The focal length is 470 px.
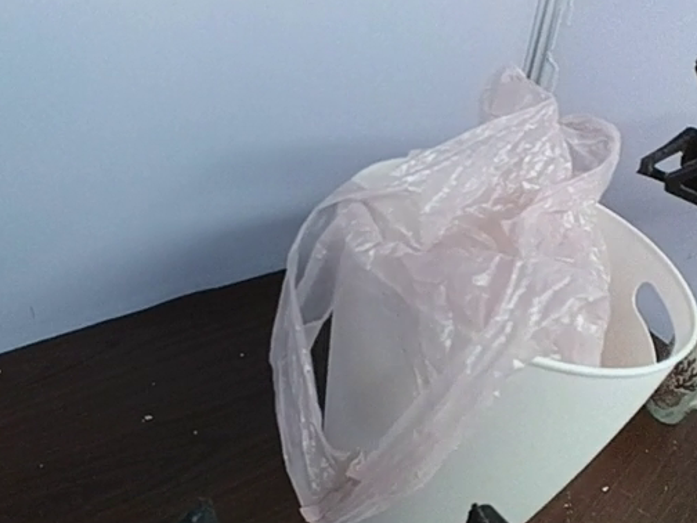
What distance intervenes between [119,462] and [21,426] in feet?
0.422

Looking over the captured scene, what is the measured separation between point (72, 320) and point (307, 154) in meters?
0.389

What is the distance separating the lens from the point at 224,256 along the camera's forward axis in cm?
63.7

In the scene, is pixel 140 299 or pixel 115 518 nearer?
pixel 115 518

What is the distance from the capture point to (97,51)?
40.1 cm

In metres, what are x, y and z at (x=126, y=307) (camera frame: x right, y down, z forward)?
(-0.297, 0.059, 0.573)

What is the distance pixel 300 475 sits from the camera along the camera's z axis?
0.641 feet

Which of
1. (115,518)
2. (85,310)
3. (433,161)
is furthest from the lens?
(85,310)

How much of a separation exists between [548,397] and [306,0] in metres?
0.520

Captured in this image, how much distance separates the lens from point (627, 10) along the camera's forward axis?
2.100 feet

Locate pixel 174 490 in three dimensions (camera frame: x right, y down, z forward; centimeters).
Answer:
(-16.1, 21.0, 37.4)

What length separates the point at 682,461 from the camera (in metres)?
0.456

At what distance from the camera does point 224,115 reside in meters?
0.531

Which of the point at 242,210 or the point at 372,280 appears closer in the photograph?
the point at 372,280

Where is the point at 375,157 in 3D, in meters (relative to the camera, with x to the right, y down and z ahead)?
(0.042, -0.163, 0.714)

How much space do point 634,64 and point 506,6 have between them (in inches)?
9.67

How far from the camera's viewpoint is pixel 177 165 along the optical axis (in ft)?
1.726

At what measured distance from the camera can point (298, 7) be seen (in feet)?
1.670

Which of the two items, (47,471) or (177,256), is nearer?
(47,471)

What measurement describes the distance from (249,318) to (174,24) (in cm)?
37.1

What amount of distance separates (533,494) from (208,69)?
20.12 inches

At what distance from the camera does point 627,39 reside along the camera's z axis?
2.167ft

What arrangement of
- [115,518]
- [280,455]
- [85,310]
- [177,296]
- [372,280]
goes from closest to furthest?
[372,280] → [115,518] → [280,455] → [85,310] → [177,296]
